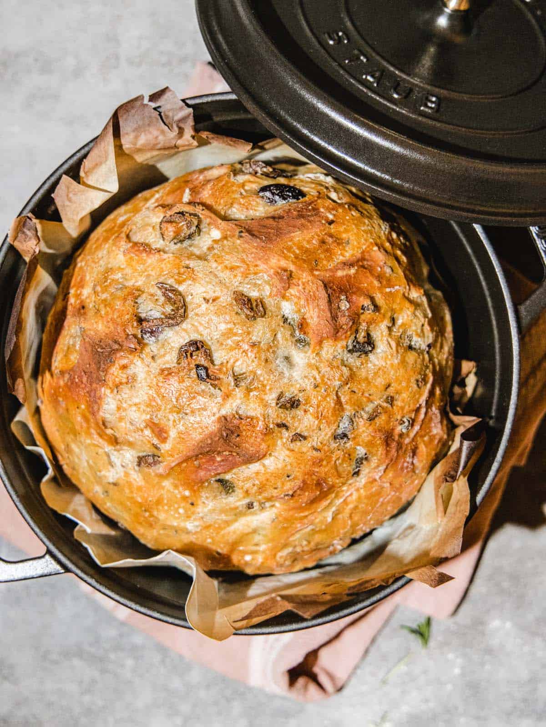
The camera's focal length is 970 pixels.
Q: Can the hand, opened 10 cm, get around the round artisan bread? (Y/N)
A: N
Q: How far back from the lens is the round artisan bread? Use cm.
A: Approximately 45.5 cm.
